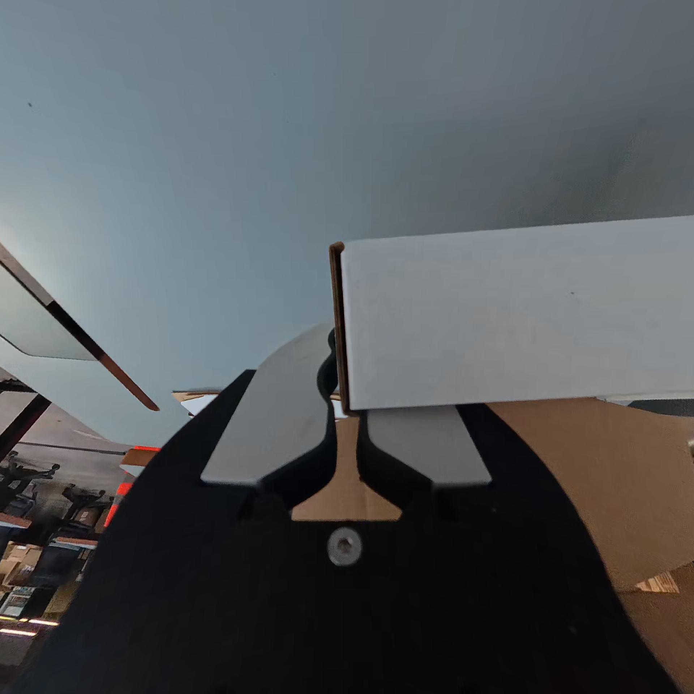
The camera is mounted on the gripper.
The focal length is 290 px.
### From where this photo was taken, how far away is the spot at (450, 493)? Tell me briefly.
Approximately 6.1 cm.

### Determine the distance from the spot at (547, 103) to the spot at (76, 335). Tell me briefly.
I'd say 44.3 cm.

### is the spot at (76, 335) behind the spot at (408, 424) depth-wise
yes

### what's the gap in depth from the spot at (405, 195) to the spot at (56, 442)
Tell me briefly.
Approximately 266.5 cm.

